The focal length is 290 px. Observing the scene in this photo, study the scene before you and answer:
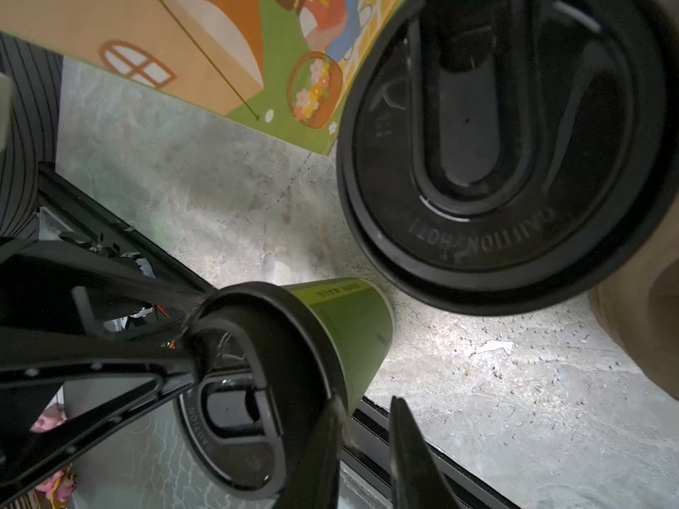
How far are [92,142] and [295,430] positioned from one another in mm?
473

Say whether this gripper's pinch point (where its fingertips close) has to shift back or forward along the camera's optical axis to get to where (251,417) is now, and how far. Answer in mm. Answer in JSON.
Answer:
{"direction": "forward", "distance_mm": 18}

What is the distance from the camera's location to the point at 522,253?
0.201ft

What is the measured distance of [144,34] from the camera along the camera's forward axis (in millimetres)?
108

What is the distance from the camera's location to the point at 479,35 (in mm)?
61

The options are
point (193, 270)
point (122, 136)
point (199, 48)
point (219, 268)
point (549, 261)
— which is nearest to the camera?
point (549, 261)

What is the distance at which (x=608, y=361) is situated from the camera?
14.6 centimetres

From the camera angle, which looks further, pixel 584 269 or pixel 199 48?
pixel 199 48

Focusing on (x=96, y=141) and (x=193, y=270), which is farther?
(x=96, y=141)

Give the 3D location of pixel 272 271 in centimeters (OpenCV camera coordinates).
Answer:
(-5.8, 1.4, 26.5)

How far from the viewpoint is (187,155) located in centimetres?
31.2

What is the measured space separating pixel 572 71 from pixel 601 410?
18.2 centimetres

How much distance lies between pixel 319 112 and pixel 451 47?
5.50 inches

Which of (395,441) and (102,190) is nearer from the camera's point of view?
(395,441)

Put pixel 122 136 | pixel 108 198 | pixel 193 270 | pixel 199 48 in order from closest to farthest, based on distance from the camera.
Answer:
pixel 199 48 < pixel 193 270 < pixel 122 136 < pixel 108 198

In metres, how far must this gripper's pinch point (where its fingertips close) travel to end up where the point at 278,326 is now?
0.04

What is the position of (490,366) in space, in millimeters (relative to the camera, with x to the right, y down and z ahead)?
(98, 67, 178)

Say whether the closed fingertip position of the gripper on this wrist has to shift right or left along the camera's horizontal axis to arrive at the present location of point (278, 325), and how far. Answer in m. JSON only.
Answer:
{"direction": "left", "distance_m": 0.031}

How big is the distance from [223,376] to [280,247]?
14.7 centimetres

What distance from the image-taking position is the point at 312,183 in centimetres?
23.5

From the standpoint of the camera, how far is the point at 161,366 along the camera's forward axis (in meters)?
0.12

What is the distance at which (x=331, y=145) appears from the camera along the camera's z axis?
0.721 feet

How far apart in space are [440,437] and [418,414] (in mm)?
19

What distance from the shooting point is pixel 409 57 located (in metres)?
0.07

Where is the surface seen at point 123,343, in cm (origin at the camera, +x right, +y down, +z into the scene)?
(-8.2, 3.2, 11.8)

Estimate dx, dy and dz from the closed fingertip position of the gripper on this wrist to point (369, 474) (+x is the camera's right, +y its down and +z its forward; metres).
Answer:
(0.018, 0.114, 0.134)

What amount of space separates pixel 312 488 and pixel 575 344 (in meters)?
0.17
